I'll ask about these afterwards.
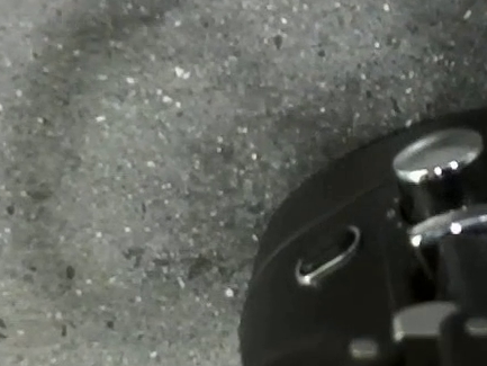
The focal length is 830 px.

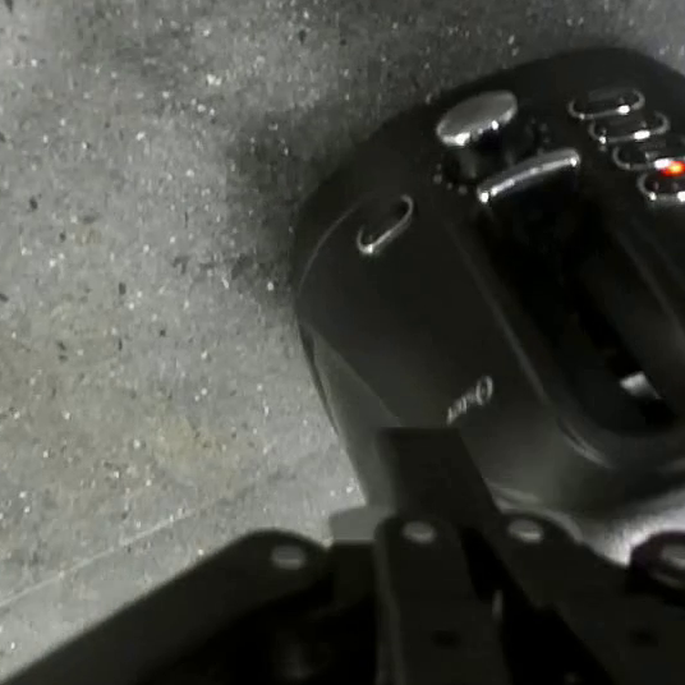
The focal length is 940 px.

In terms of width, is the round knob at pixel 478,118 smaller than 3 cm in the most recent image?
Yes
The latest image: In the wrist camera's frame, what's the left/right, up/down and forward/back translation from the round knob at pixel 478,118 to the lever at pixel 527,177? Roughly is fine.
1 cm right, 2 cm down, 1 cm back
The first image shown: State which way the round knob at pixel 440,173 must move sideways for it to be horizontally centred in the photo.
Left
